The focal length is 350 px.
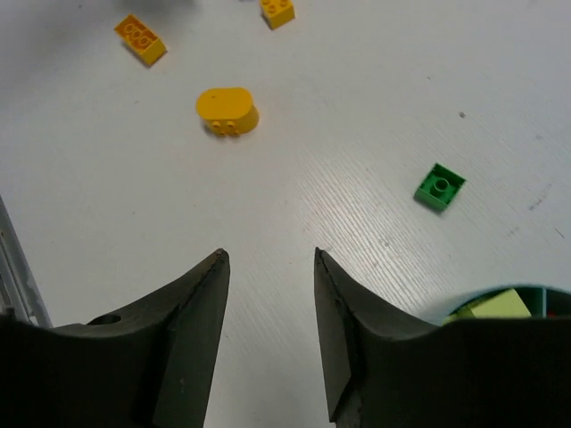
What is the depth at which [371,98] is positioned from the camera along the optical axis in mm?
380

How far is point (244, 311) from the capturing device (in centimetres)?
34.2

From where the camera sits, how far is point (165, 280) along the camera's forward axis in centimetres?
36.4

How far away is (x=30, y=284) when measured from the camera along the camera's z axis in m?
0.389

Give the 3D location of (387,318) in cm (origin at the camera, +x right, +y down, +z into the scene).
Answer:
(2.3, 2.3, 7.9)

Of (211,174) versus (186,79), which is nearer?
(211,174)

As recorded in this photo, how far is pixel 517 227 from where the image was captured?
32.1 centimetres

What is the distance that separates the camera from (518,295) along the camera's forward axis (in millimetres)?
229

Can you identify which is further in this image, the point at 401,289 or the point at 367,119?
the point at 367,119

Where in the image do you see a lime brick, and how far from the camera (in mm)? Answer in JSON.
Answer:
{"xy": [500, 306], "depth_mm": 224}

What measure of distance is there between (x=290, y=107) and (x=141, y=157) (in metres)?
0.184

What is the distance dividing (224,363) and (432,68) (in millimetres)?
376

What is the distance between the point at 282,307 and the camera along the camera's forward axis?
1.106 ft

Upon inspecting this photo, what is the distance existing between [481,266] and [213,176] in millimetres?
282

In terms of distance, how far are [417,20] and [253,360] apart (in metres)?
0.409

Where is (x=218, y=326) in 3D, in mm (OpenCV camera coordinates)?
(-25, 40, 129)

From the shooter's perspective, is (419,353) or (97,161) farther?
(97,161)

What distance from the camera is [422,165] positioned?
352 millimetres
